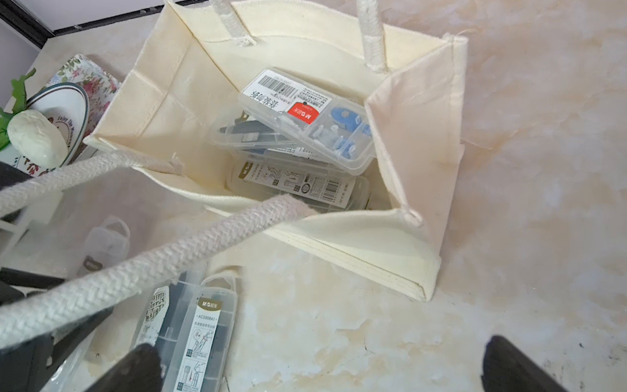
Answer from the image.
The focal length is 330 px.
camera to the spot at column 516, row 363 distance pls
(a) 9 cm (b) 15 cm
a
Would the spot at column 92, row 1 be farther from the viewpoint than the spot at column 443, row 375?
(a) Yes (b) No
a
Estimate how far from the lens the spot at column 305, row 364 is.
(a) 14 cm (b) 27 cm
b
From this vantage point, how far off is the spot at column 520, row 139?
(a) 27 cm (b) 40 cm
a
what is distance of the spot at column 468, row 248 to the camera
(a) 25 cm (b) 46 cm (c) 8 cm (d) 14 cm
a
